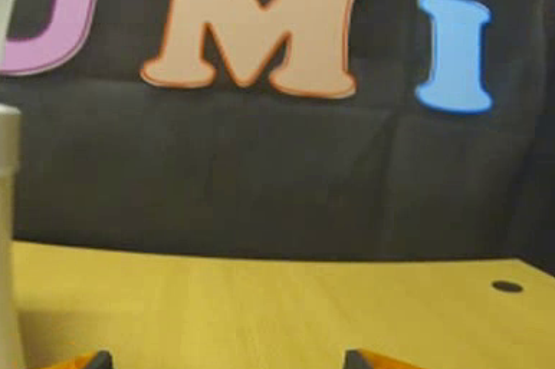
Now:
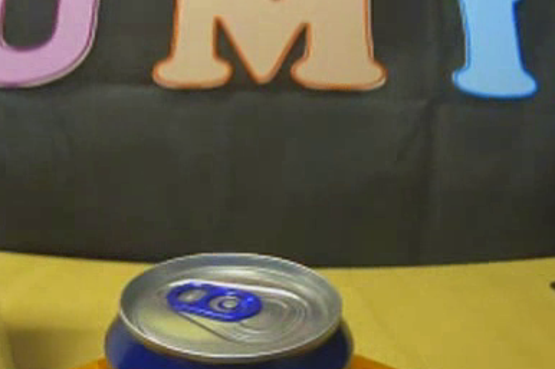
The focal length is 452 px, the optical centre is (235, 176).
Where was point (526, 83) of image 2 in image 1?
[483, 100]
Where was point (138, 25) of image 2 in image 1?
[131, 24]
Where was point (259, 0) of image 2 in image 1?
[248, 8]
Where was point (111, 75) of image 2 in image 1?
[100, 70]
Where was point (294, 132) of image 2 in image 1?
[266, 134]
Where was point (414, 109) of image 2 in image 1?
[379, 118]
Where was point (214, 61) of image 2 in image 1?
[200, 63]
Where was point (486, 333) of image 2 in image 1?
[434, 324]
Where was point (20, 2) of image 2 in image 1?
out of view
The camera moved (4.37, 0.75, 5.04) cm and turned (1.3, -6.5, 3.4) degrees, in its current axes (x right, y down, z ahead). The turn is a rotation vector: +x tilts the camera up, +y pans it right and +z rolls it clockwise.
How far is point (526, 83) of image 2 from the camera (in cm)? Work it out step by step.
Match in image 1: (483, 100)
Lens distortion: too large to triangulate
Depth by eye ≈ 65.9 cm
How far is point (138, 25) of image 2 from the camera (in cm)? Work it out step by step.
Match in image 1: (131, 24)
Lens distortion: too large to triangulate
Depth by eye ≈ 65.7 cm
